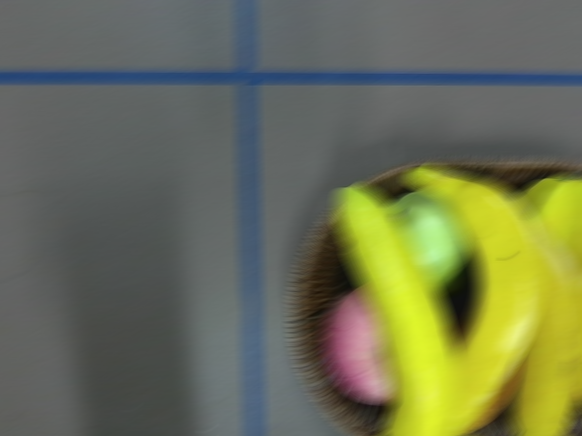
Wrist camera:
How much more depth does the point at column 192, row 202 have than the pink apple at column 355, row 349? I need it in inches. approx. 2.4 in
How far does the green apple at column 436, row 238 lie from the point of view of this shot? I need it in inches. approx. 11.3 in
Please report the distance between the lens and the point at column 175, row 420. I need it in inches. approx. 13.7 in
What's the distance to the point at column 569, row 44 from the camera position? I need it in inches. approx. 14.6 in
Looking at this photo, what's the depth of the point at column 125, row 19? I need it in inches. approx. 13.3 in
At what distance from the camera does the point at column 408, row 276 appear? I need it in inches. approx. 10.0 in
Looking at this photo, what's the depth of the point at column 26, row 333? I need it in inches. approx. 13.3 in
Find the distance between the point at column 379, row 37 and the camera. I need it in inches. approx. 14.0 in
